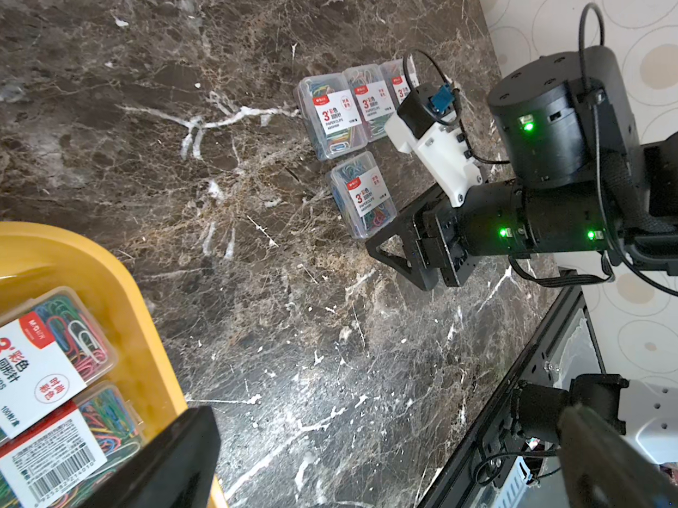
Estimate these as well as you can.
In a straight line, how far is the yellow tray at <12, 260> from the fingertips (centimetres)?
Distance is 21.1 cm.
